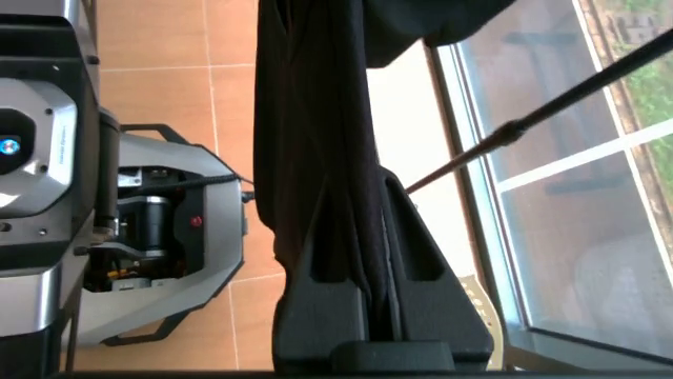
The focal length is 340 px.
the point at (252, 273) range from camera (cm) = 114.3
the point at (502, 44) camera range (cm) = 130.8
range to the point at (386, 142) (cm) = 139.0
foreground pick, the point at (533, 284) vs the point at (594, 161) = point at (594, 161)
